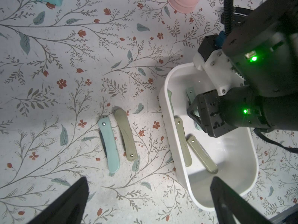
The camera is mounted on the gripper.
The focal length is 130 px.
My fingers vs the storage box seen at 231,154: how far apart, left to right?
19.6 cm to the right.
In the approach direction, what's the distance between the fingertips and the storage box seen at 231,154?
About 15.9 cm.
